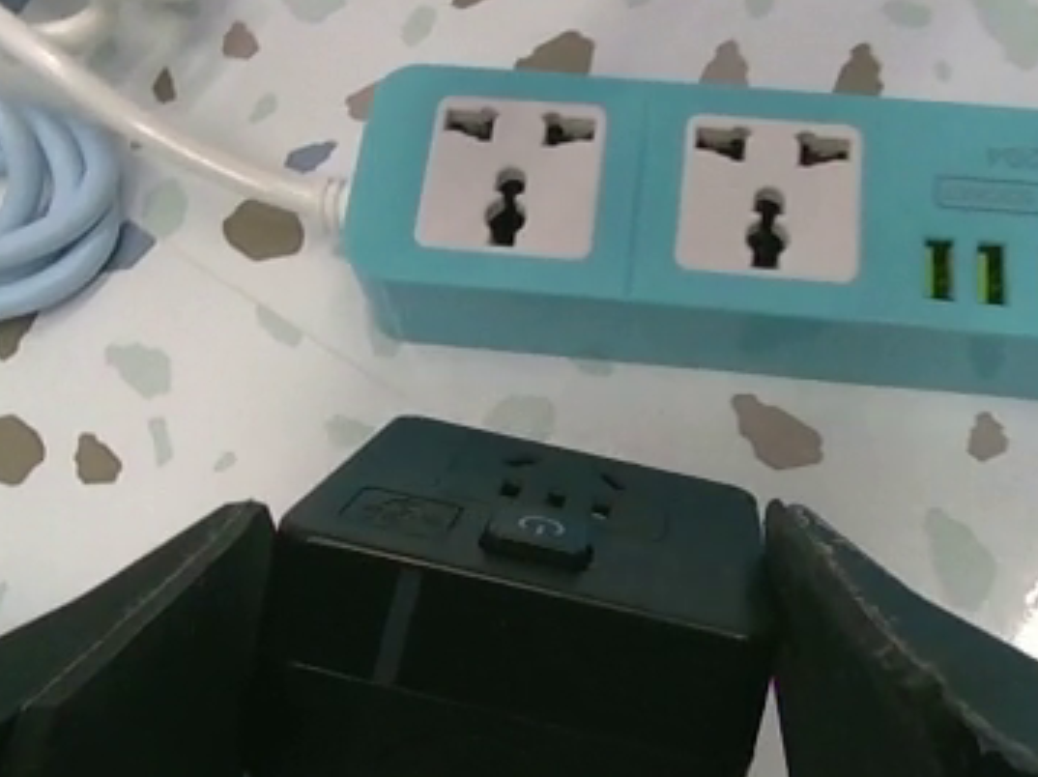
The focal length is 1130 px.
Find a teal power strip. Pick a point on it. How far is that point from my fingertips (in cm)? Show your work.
Where the fingertips would meet: pixel (515, 529), depth ≈ 14.8 cm
Teal power strip: pixel (781, 233), depth ≈ 21.4 cm
Forward = object depth - fingertip depth = 21.4 - 14.8 = 6.6 cm
Right of the fingertips ≈ 4.7 cm
Down from the fingertips ≈ -4.5 cm
Distance = √(forward² + right² + down²) = √(6.6² + 4.7² + (-4.5)²) = 9.3 cm
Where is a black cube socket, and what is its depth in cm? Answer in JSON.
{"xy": [517, 639], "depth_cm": 12.3}
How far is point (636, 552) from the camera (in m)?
0.135
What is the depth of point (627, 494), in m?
0.151
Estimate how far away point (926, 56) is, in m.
0.260
